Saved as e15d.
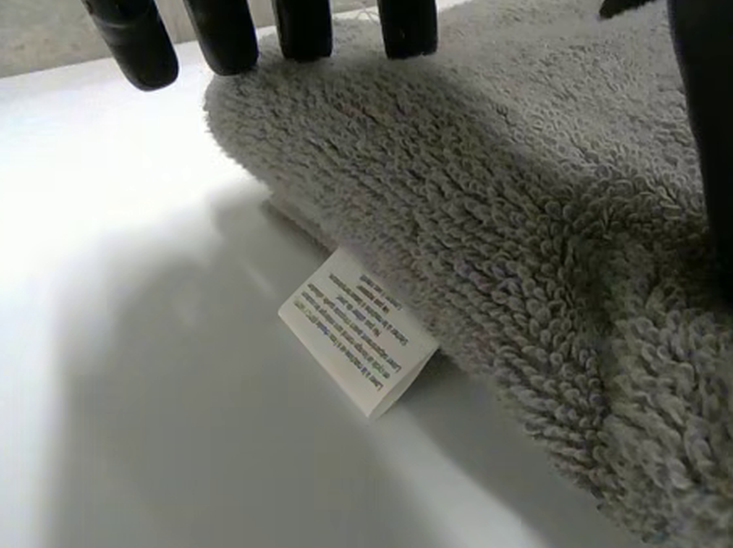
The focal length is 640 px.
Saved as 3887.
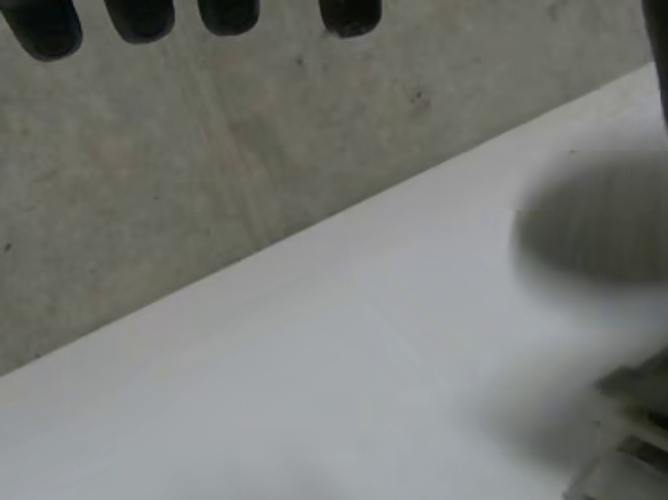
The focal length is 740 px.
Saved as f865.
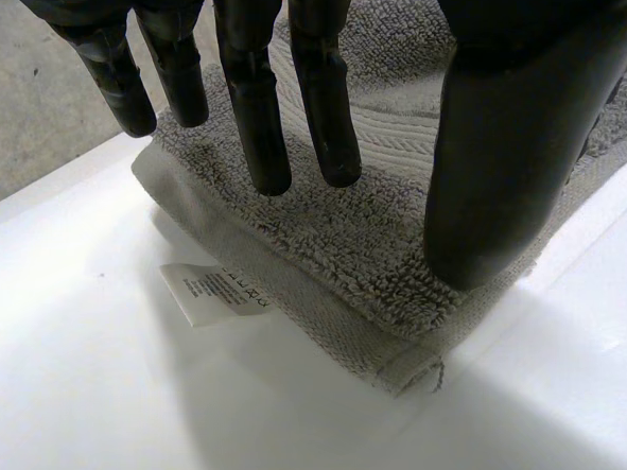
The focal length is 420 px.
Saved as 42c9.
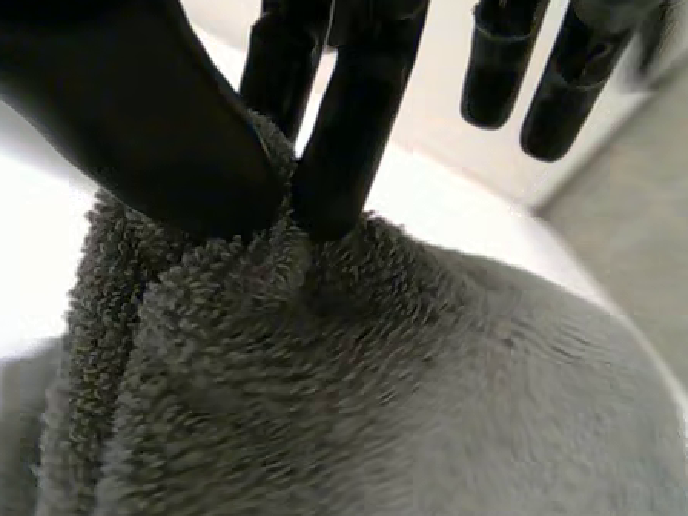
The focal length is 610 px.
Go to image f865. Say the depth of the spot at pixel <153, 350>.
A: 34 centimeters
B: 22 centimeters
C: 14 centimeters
C

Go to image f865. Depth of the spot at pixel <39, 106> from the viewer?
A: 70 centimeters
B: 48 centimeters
B

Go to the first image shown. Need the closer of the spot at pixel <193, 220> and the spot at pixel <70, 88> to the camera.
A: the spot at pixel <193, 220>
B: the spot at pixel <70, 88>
A

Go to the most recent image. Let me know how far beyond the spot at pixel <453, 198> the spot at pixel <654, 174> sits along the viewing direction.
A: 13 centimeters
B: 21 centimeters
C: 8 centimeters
A

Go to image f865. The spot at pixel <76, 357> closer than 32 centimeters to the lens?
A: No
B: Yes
B

